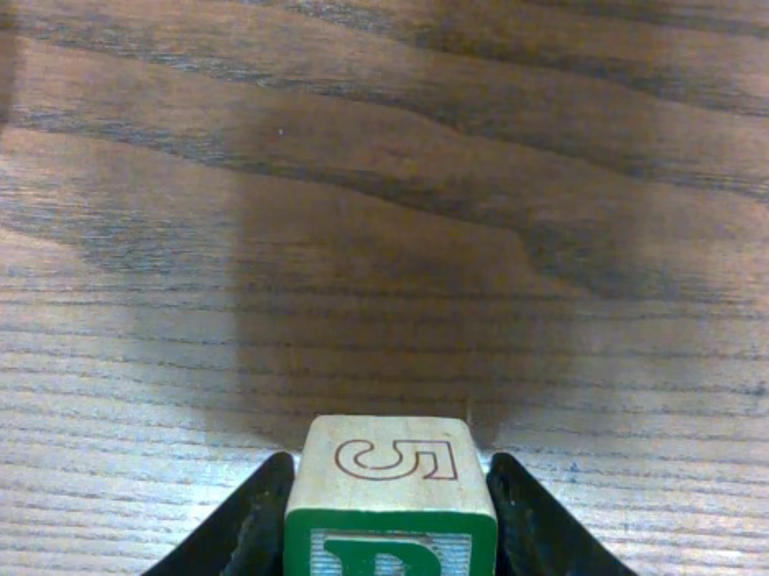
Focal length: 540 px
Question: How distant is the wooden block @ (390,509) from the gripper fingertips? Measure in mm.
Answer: 22 millimeters

